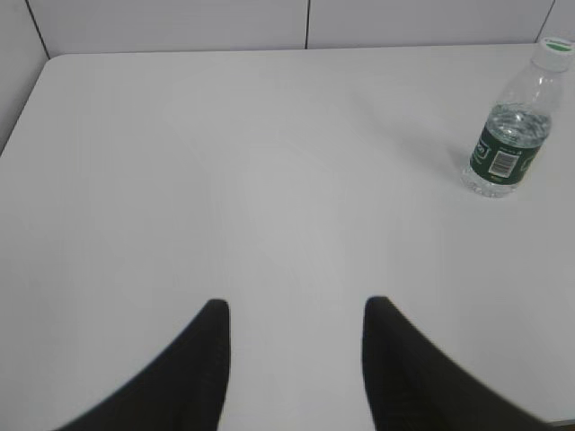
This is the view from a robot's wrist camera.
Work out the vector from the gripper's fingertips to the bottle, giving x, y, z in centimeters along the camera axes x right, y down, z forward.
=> (22.8, -9.5, 34.3)
